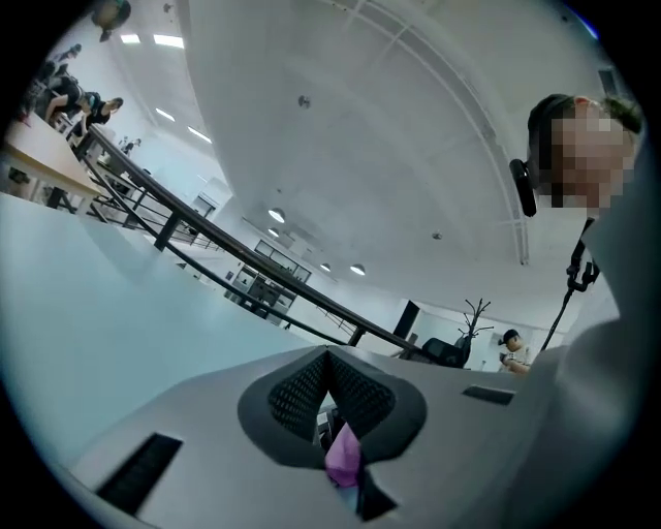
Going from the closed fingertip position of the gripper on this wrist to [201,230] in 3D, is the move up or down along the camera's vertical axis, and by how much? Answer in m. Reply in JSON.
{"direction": "up", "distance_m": 0.238}

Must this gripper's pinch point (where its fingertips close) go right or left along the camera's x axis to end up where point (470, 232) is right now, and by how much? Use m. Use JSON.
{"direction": "right", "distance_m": 2.833}

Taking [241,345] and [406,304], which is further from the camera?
[406,304]

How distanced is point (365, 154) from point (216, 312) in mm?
3161

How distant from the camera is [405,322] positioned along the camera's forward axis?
4.84m

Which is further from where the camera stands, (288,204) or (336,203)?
(288,204)

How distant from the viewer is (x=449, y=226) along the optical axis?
8.892 ft

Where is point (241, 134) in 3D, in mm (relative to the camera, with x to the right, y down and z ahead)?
(-1673, -2458, 2195)

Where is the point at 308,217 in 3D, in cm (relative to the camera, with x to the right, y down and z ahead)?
(-74.0, -162.3, 516.9)

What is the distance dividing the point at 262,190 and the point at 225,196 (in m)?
1.33

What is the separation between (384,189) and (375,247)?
6.608ft

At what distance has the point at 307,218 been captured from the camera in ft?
17.17

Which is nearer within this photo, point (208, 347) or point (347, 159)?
point (208, 347)

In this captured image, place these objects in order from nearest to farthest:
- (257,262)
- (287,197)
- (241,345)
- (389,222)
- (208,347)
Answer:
(208,347) → (241,345) → (257,262) → (389,222) → (287,197)

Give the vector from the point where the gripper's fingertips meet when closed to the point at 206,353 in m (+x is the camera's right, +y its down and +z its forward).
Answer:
(-0.306, 0.161, 0.176)

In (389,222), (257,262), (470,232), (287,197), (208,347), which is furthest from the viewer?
(287,197)

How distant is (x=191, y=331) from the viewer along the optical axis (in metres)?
0.32

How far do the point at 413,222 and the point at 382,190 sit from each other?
100.6cm

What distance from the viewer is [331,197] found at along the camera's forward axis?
388.1 centimetres

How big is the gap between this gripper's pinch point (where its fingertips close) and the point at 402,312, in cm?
552.7

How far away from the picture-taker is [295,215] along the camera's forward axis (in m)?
5.38

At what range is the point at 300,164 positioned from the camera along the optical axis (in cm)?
335.5

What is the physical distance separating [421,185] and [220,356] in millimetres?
3323

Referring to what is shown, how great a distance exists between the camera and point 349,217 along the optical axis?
13.753 ft

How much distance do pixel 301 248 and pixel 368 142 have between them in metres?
5.18

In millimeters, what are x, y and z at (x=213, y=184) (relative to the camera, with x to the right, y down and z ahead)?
(-3945, -2730, 4211)

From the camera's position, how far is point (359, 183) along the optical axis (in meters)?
3.10
